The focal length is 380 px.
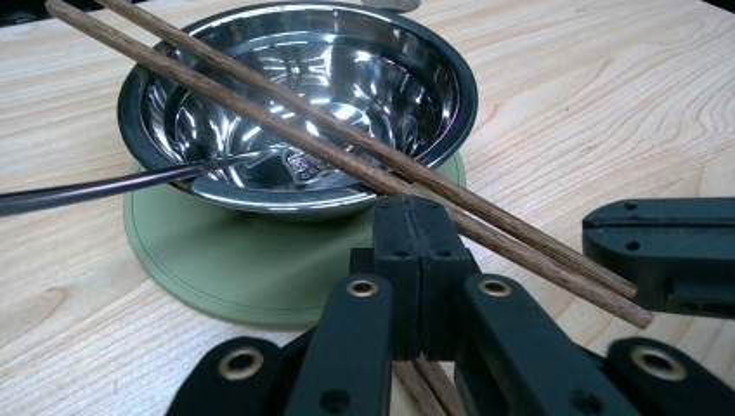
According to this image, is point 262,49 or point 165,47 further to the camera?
point 262,49

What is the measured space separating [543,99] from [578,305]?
0.139 metres

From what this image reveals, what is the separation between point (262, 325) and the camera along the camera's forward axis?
13.8 cm

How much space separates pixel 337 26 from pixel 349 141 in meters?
0.107

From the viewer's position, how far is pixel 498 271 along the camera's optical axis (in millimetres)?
157

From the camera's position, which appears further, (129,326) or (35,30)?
(35,30)

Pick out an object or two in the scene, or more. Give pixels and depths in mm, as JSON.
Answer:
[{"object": "round green mat", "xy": [217, 260], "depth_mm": 151}, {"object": "metal spoon", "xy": [104, 184], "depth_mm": 90}, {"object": "steel bowl", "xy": [345, 78], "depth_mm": 197}]

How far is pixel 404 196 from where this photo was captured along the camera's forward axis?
9.2 centimetres

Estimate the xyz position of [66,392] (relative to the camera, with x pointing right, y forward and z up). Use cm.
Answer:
(-9.9, 12.3, -6.1)

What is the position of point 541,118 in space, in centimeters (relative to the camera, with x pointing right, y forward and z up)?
(10.4, 22.3, 5.3)

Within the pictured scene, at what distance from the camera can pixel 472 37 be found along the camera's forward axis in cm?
28.1

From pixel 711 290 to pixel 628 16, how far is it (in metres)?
0.324

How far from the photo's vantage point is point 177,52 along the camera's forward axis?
158 millimetres

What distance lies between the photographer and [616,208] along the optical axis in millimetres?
101

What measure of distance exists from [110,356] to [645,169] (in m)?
0.259

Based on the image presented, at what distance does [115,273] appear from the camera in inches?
5.91

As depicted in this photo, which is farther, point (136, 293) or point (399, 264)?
point (136, 293)

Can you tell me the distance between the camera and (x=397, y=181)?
105mm
